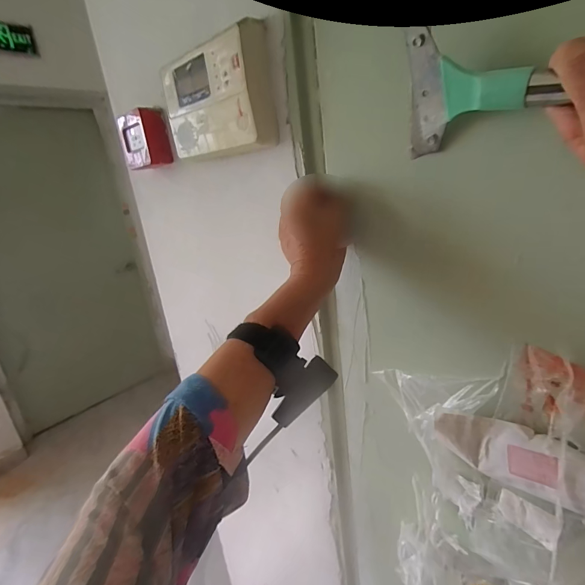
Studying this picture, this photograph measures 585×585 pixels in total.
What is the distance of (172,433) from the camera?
239 millimetres

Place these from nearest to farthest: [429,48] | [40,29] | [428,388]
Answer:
1. [429,48]
2. [428,388]
3. [40,29]

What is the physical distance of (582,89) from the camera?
199 mm

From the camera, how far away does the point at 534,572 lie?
0.336 m

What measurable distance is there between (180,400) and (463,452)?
29.0 centimetres

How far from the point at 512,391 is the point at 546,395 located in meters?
0.026

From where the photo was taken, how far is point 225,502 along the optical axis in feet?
0.840

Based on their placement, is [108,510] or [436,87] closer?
[108,510]

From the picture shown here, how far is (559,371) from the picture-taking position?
29.4cm

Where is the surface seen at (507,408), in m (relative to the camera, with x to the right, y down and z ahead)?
(0.204, 0.111, 0.333)

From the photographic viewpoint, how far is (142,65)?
636mm

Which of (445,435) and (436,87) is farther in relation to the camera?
(445,435)

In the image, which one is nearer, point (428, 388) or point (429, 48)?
point (429, 48)

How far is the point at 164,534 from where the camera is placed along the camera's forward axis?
8.18 inches

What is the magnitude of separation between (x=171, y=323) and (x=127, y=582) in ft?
2.141

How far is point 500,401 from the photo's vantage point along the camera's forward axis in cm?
33.2

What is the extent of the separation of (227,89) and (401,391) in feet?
1.333

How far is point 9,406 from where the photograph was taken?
216.0 cm

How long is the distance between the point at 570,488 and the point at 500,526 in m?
0.096

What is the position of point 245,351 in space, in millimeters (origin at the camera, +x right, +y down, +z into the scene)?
(-39, 48, 286)

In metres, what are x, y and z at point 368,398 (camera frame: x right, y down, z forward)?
(0.102, 0.143, 0.471)

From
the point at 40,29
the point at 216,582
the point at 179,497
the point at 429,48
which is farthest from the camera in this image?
the point at 40,29
